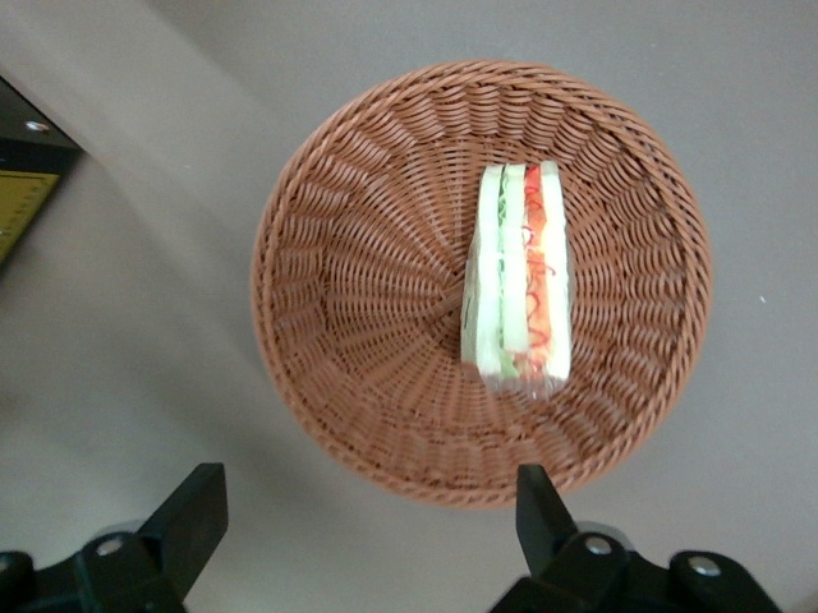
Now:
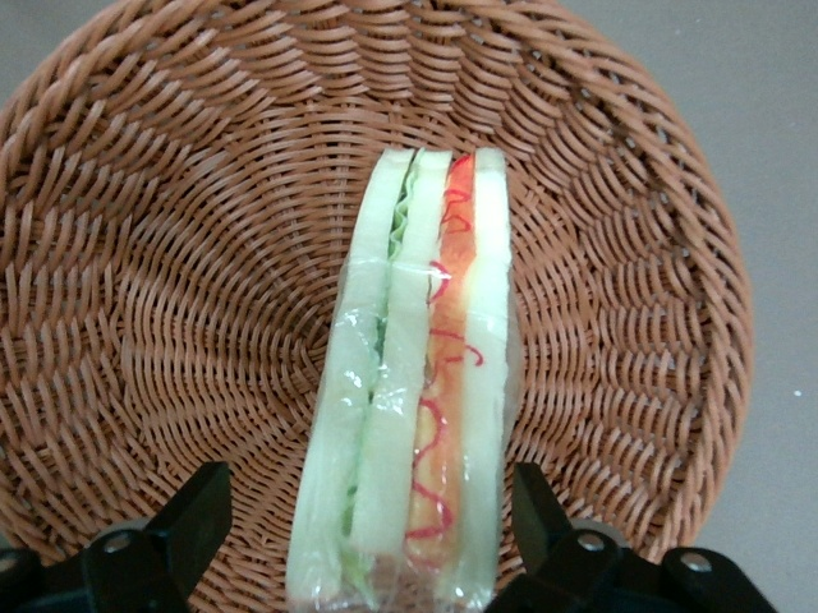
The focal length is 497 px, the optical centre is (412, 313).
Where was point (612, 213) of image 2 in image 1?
[624, 192]
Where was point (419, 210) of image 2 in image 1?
[512, 199]
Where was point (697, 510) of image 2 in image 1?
[686, 363]
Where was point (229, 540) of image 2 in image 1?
[396, 415]
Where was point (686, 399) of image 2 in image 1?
[676, 298]
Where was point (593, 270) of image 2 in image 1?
[616, 227]
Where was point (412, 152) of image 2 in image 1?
[502, 166]
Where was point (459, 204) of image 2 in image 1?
[533, 194]
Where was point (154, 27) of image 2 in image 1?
[366, 116]
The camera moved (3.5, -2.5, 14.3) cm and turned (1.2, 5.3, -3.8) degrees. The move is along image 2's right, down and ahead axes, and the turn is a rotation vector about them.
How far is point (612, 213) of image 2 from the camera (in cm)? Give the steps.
Same point in image 1: (624, 192)
Lens distortion: small
Corrected for the turn = (624, 192) rotated by (-1.2, -5.3, 3.8) degrees = (578, 219)
Shift in x = 578 - 612 = -34 px
Pixels from centre = 578 - 412 = 166 px
Depth = (focal length × move right - pixels from centre × move ahead) / shift = (497 × 3.5 - 166 × 14.3) / (-34) = (1739.5 - 2373.8) / (-34) = -634.3 / (-34) = 18.7 cm
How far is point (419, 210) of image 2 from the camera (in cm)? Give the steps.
Same point in image 1: (512, 199)
Lens distortion: small
Corrected for the turn = (512, 199) rotated by (-1.2, -5.3, 3.8) degrees = (471, 217)
Shift in x = 471 - 419 = 52 px
Pixels from centre = 471 - 412 = 59 px
Depth = (focal length × move right - pixels from centre × move ahead) / shift = (497 × 3.5 - 59 × 14.3) / 52 = (1739.5 - 843.7) / 52 = 895.8 / 52 = 17.2 cm
